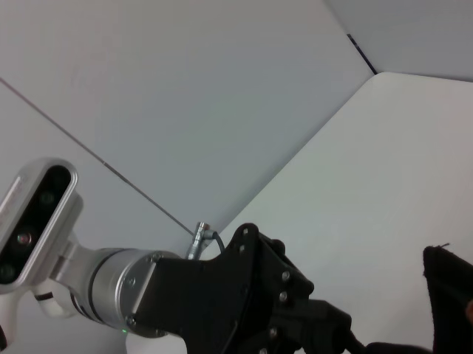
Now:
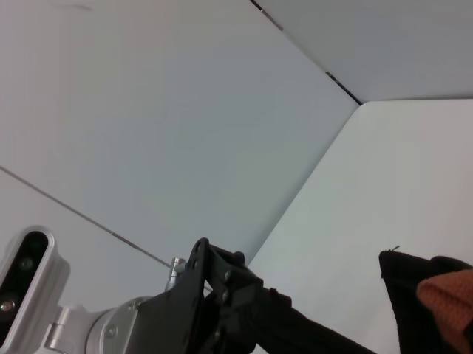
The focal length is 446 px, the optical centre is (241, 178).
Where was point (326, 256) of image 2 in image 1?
[316, 220]
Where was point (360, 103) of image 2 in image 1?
[375, 72]
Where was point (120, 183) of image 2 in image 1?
[120, 114]
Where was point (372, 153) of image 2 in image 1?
[380, 126]
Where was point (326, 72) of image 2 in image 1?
[347, 34]
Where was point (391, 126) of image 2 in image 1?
[404, 102]
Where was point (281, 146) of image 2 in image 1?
[288, 103]
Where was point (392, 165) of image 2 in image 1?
[399, 142]
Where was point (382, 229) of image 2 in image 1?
[377, 204]
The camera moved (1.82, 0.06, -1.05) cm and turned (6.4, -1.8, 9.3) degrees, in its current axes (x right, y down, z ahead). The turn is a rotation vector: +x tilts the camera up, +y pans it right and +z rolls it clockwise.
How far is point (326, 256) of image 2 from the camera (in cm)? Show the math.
Match in image 1: (316, 220)
Lens distortion: small
Without the rotation = (316, 220) rotated by (-6.4, 1.8, -9.3) degrees = (342, 257)
Shift in x = 342 - 326 = 16 px
Pixels from centre = 342 - 241 = 101 px
Depth = (focal length * move right - pixels from centre * move ahead) / shift = (446 * 1.82 - 101 * (-1.05)) / 16 = (811.72 - (-106.05)) / 16 = 917.77 / 16 = 57.4 cm
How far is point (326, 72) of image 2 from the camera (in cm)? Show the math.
Match in image 1: (347, 34)
Lens distortion: small
Without the rotation = (347, 34) rotated by (-6.4, 1.8, -9.3) degrees = (338, 71)
Shift in x = 338 - 326 = 12 px
Pixels from centre = 338 - 241 = 97 px
Depth = (focal length * move right - pixels from centre * move ahead) / shift = (446 * 1.82 - 97 * (-1.05)) / 12 = (811.72 - (-101.85)) / 12 = 913.57 / 12 = 76.1 cm
